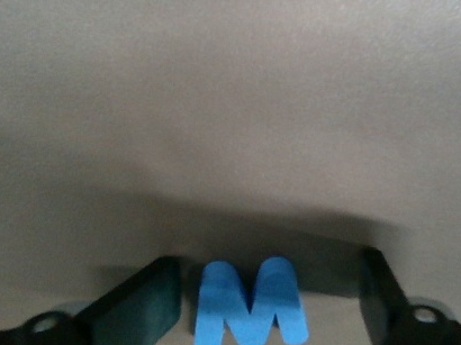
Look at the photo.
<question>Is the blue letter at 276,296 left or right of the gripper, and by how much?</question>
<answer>4mm right, roughly.</answer>
